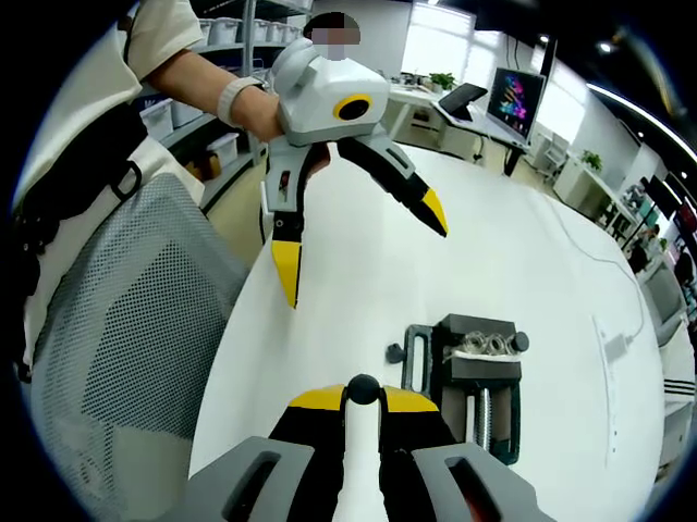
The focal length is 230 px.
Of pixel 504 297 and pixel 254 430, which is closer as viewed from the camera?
pixel 254 430

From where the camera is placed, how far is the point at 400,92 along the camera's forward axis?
1.452m

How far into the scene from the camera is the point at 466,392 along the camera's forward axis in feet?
0.551

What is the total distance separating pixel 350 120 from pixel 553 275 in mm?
410

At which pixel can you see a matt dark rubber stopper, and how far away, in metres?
(362,387), 0.117 metres

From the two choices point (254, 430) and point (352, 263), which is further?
point (352, 263)

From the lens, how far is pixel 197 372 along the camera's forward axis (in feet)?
0.625

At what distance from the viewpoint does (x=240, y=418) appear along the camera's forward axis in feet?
0.517

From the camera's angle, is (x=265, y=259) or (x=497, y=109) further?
(x=497, y=109)

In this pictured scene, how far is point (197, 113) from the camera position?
95.2 centimetres

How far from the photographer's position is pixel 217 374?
178mm

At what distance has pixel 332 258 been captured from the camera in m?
0.276

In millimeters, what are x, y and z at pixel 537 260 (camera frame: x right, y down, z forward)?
(320, -27, 322)

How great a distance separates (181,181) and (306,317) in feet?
0.656

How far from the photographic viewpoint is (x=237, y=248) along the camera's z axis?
4.190 ft

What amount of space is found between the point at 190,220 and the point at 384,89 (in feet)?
0.698

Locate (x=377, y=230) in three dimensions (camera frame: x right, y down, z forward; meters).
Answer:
(0.026, -0.062, 0.313)

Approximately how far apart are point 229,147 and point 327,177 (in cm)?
167.6
